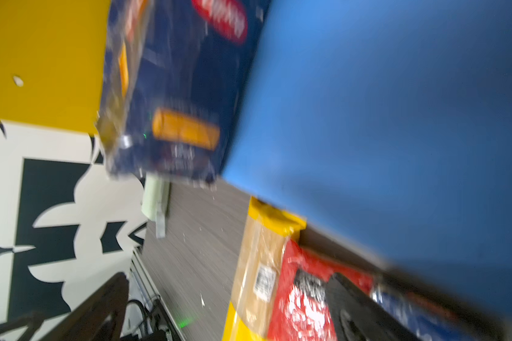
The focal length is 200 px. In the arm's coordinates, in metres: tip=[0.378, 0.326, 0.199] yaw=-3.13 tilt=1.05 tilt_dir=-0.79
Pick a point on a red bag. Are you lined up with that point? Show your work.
Red bag: pixel (302, 325)
Spot straight below the gripper: (278, 266)
Offset right in the image ≈ -0.056 m (measured parallel to the ground, though from here the point appears right of the landing spot)
Offset up in the image ≈ -0.080 m
Image right, in the arm's axes = (cos(yaw), sin(yaw)) = (cos(-3.13), sin(-3.13)) = (-1.000, -0.012)
Image up, in the arm's axes = (-sin(yaw), cos(yaw)) = (0.012, -1.000)
Move = offset right × image right + offset up × image up = -0.056 × (-1.000, -0.012) + (-0.080) × (0.012, -1.000) = (0.055, 0.081) m
Goal = tip + move = (0.378, 0.326) + (0.055, 0.081) = (0.433, 0.407) m
Distance to move = √(0.055² + 0.081²) = 0.098 m
Lined up (within 0.02 m)? 0.098 ≥ 0.02, so no
